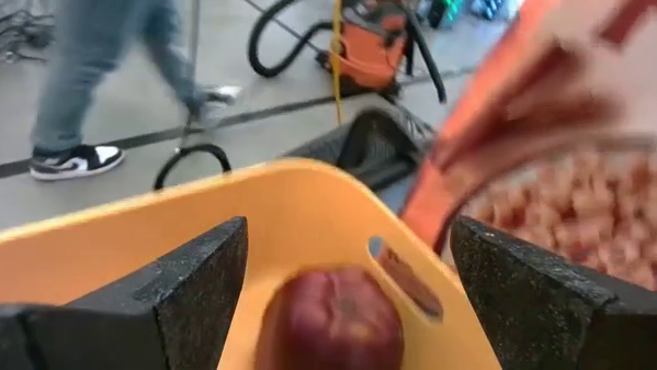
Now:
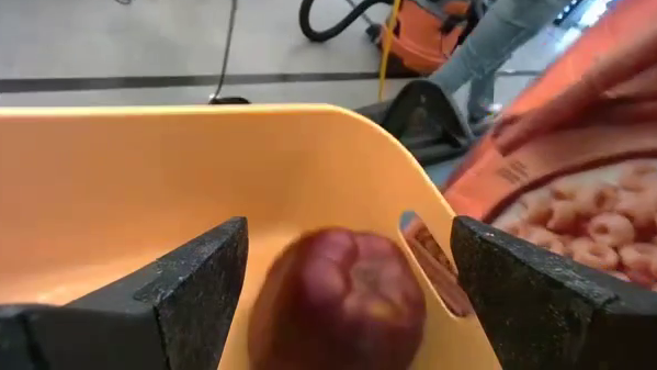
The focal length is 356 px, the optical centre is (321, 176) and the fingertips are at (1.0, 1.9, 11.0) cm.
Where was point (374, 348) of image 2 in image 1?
[360, 363]
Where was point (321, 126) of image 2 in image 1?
[292, 181]
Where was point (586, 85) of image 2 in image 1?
[488, 108]
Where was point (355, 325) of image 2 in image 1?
[341, 346]
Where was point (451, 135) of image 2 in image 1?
[404, 153]
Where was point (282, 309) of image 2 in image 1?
[279, 347]
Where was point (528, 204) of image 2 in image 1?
[474, 208]
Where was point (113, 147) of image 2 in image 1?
[108, 234]
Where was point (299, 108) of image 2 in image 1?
[269, 169]
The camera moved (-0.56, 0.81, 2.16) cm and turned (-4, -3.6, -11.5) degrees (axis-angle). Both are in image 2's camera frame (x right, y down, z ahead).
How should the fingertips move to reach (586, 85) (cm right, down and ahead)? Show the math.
Match in image 1: (488, 108)
Lens distortion: small
Corrected for the turn = (488, 108) rotated by (4, 3.6, 11.5) degrees = (532, 118)
Shift in x = 532 - 586 = -54 px
Pixels from centre = 532 - 321 = 211 px
Depth = (focal length * move right - pixels from centre * move ahead) / shift = (356 * (-0.56) - 211 * 2.16) / (-54) = (-199.36 - 455.76) / (-54) = -655.12 / (-54) = 12.1 cm
Right of the camera = (x - centre x) * depth / focal length = (586 - 321) * 12.1 / 356 = 9.0 cm
Down from the camera = (y - centre y) * depth / focal length = (85 - 176) * 12.1 / 356 = -3.1 cm
From the fingertips = (right, down, depth) - fingertips = (9.0, -3.1, 12.1) - (1.0, 1.9, 11.0) = (8.0, -5.0, 1.1) cm
Between the fingers? no
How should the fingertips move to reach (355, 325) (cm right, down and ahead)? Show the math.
Match in image 1: (341, 346)
Lens distortion: small
Corrected for the turn = (341, 346) rotated by (4, 3.6, 11.5) degrees = (331, 320)
Shift in x = 331 - 355 = -24 px
Pixels from centre = 331 - 321 = 10 px
Depth = (focal length * move right - pixels from centre * move ahead) / shift = (356 * (-0.56) - 10 * 2.16) / (-24) = (-199.36 - 21.6) / (-24) = -220.96 / (-24) = 9.2 cm
Right of the camera = (x - centre x) * depth / focal length = (355 - 321) * 9.2 / 356 = 0.9 cm
Down from the camera = (y - centre y) * depth / focal length = (325 - 176) * 9.2 / 356 = 3.9 cm
From the fingertips = (right, down, depth) - fingertips = (0.9, 3.9, 9.2) - (1.0, 1.9, 11.0) = (-0.1, 2.0, -1.8) cm
Between the fingers? maybe
